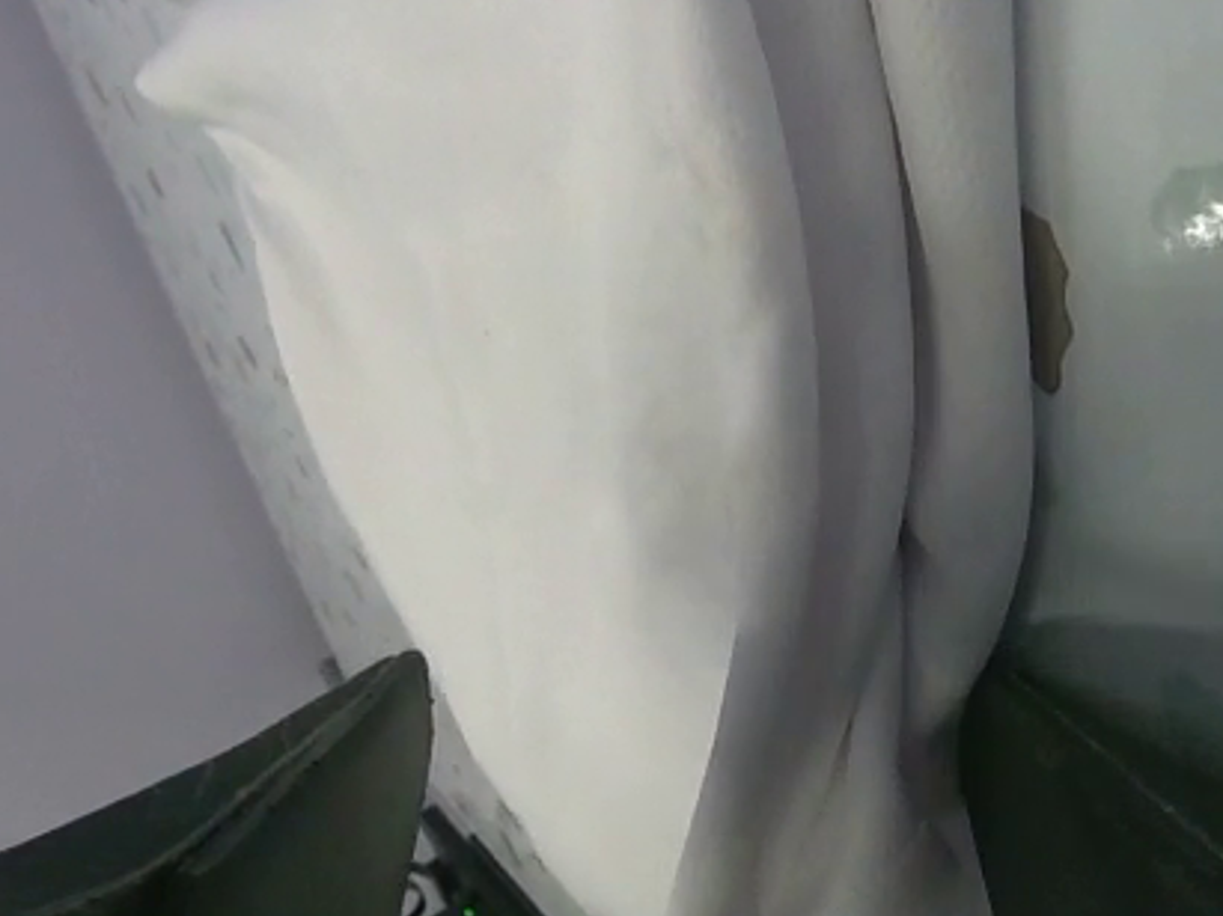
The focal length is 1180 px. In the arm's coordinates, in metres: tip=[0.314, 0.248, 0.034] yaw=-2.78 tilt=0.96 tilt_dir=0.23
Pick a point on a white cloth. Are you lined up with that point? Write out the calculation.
White cloth: pixel (668, 420)
Going straight down, the gripper lands at: (706, 680)
Error right in the picture ~ -0.009 m
Error up in the picture ~ 0.035 m
Picture right, in the arm's axes = (cos(yaw), sin(yaw)) = (cos(-2.78), sin(-2.78)) = (-0.935, -0.354)
Picture up, in the arm's axes = (-sin(yaw), cos(yaw)) = (0.354, -0.935)
Move = error right * picture right + error up * picture up = -0.009 * (-0.935, -0.354) + 0.035 * (0.354, -0.935) = (0.021, -0.030) m
Goal = tip + move = (0.314, 0.248) + (0.021, -0.030) = (0.335, 0.218) m
Distance to move = sqrt(0.021**2 + (-0.030)**2) = 0.037 m
Lined up (within 0.02 m)? 0.037 >= 0.02, so no
